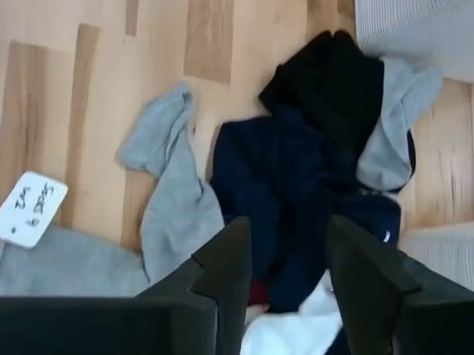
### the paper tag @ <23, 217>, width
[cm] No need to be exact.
It measures about 4 cm.

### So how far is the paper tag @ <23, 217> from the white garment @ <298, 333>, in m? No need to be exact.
Estimated: 0.22 m.

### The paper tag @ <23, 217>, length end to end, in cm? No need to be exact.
It measures roughly 5 cm.

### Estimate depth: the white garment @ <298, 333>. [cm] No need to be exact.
Maybe 25 cm.

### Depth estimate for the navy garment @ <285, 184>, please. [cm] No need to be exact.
The navy garment @ <285, 184> sits about 29 cm away.

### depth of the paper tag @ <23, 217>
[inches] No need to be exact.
9 in or so.

